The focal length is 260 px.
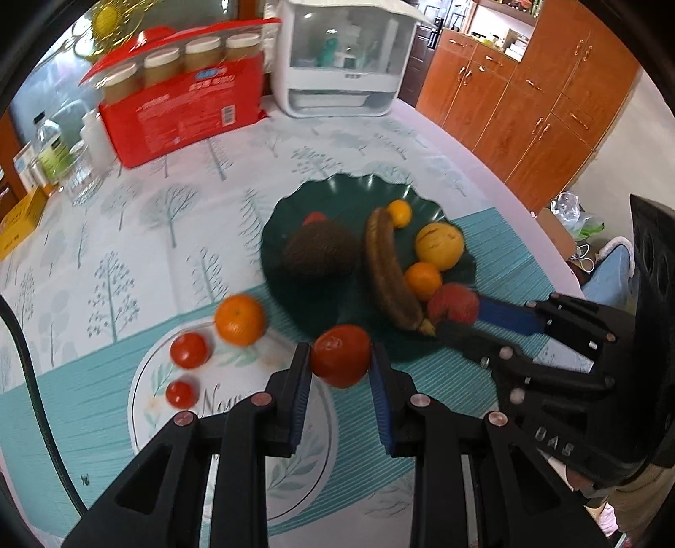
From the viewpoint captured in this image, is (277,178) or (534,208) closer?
(277,178)

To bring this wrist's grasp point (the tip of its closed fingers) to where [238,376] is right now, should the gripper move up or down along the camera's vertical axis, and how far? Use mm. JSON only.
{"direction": "down", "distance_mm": 46}

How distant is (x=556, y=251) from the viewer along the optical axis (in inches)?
14.65

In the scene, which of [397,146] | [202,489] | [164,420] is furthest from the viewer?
[397,146]

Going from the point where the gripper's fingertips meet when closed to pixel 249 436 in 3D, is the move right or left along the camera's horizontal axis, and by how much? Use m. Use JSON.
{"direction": "left", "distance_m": 0.024}

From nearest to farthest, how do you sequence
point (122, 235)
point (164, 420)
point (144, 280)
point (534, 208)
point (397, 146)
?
point (164, 420)
point (144, 280)
point (122, 235)
point (397, 146)
point (534, 208)

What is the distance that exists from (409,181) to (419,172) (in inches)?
1.71

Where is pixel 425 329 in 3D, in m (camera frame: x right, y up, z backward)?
(0.084, -0.041, -0.230)

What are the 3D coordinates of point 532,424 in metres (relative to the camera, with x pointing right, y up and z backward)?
(0.073, -0.052, -0.065)

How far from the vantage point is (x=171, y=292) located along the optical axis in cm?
23.4

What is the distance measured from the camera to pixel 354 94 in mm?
415

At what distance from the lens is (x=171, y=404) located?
170mm

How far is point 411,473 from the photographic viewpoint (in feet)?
0.603

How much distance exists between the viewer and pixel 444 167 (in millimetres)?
416

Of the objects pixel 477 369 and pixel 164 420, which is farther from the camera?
pixel 477 369

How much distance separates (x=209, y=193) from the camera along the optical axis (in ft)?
1.005

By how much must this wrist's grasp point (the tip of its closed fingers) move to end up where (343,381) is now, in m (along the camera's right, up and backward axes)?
(0.003, -0.008, 0.020)

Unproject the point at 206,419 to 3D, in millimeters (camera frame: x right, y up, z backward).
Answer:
(-43, -45, -71)

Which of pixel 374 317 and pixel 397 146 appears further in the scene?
pixel 397 146

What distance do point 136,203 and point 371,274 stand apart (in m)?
0.347

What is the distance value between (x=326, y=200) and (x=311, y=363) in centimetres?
23.6

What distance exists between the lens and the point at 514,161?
4.221 ft

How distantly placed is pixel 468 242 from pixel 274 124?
39.4 centimetres

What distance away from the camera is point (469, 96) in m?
1.312

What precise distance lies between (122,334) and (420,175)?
470 mm

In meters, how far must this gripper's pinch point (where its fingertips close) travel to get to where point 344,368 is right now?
0.023

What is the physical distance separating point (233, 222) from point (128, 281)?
14.9cm
